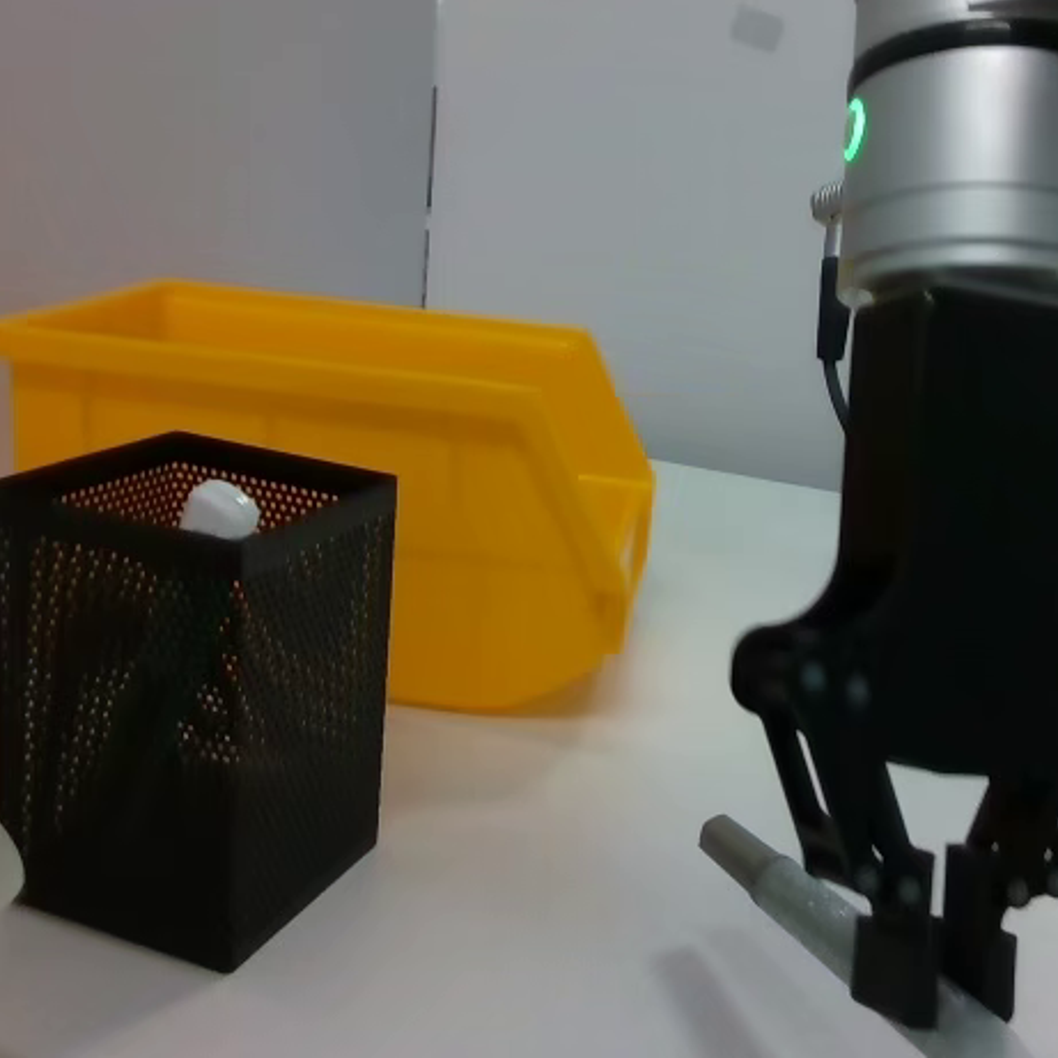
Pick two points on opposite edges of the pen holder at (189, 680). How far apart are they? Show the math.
Physical size ≈ 14.1 cm
Edges: (189, 437), (189, 960)
Size in the image = 960 - 437 = 523 px
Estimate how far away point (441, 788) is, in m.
0.442
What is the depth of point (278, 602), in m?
0.327
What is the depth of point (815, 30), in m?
0.863
